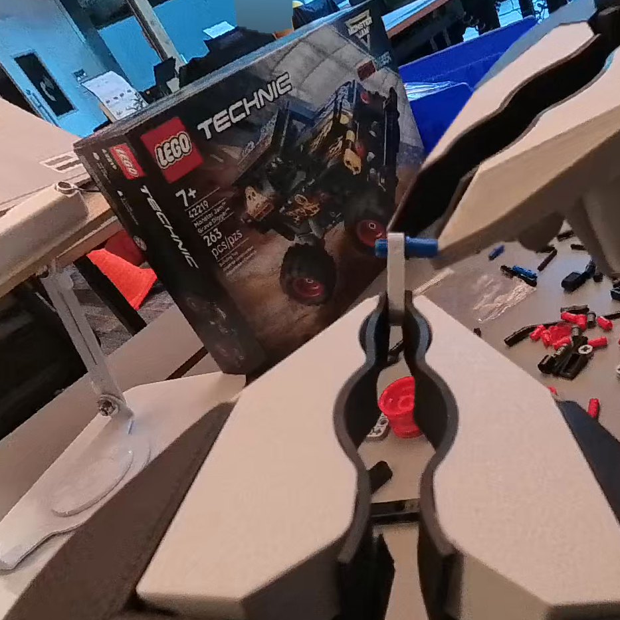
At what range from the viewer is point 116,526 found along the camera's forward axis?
7.6 centimetres

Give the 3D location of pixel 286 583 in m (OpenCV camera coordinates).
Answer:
(-0.002, 0.034, 0.064)

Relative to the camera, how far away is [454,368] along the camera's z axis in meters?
0.099

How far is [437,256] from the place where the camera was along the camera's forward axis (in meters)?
0.139

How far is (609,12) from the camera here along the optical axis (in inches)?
6.55

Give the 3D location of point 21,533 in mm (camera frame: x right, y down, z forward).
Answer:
(-194, 158, 398)

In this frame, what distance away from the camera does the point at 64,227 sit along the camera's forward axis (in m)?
0.383

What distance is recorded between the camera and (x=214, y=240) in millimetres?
370

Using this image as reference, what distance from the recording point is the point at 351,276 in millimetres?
456

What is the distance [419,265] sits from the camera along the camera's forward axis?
1.499 ft

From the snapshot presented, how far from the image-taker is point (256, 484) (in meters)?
0.079

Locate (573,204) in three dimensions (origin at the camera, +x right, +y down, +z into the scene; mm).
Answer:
(69, -27, 132)
